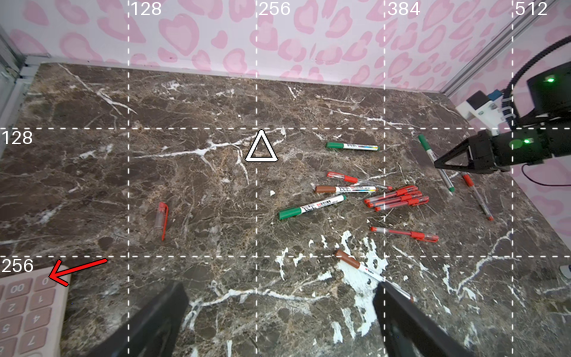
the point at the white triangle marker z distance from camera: 39.8cm.
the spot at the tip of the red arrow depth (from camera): 21.8cm.
